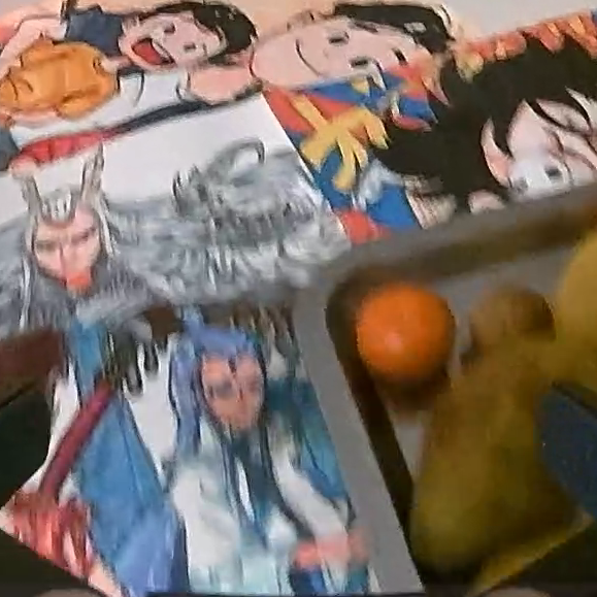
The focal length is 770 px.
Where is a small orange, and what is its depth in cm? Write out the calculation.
Pixel: (405, 331)
Edges: (403, 284), (403, 388)
Span in the image = 388 − 284 = 104 px
Actual span ≈ 3.5 cm
Distance from the camera = focal length × actual span ÷ span in the image = 770 × 3.5 ÷ 104 = 25.9 cm
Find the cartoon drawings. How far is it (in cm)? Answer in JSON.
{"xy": [101, 230], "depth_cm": 32.1}
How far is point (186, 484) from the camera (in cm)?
23.0
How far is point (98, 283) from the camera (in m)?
0.298
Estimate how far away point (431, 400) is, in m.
0.250
